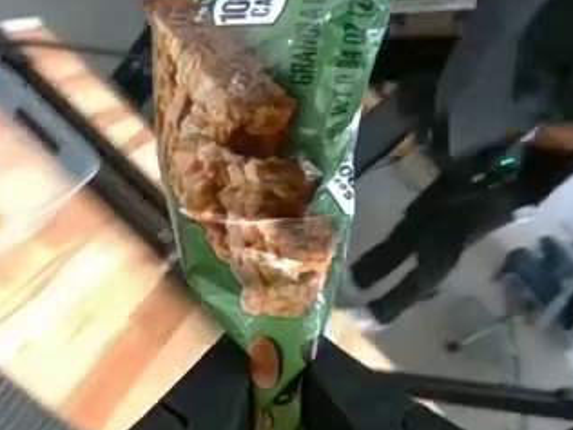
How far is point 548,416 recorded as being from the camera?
0.578 m

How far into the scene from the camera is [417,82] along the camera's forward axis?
226mm

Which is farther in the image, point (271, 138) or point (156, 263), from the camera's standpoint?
point (156, 263)

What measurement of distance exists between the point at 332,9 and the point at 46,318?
441mm

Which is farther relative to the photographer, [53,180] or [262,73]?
[53,180]

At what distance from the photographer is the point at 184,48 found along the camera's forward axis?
8.4 cm

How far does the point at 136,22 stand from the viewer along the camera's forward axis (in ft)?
10.408

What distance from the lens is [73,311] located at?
1.588 feet

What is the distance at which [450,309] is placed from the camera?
3581 millimetres

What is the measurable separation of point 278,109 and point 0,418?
0.382 meters

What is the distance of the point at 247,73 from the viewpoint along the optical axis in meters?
0.084

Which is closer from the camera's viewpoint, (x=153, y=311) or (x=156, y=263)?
(x=153, y=311)

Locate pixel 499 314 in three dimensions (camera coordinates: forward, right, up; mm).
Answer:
(3551, 1231, -588)

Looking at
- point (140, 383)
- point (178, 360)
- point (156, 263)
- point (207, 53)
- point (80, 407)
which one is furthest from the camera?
point (156, 263)

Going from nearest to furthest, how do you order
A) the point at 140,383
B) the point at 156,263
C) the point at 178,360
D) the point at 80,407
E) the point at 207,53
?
the point at 207,53, the point at 80,407, the point at 140,383, the point at 178,360, the point at 156,263

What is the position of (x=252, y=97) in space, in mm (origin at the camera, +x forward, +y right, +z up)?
(84, -5, 17)

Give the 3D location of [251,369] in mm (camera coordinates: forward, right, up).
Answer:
(86, -5, -23)

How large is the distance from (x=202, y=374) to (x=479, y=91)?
92mm

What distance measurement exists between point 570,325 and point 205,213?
133.26 inches

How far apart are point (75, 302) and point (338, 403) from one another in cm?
46.1

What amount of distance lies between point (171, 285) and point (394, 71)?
42.6 cm

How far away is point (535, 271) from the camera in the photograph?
129.33 inches

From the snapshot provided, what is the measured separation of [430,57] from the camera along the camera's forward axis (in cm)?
20.9
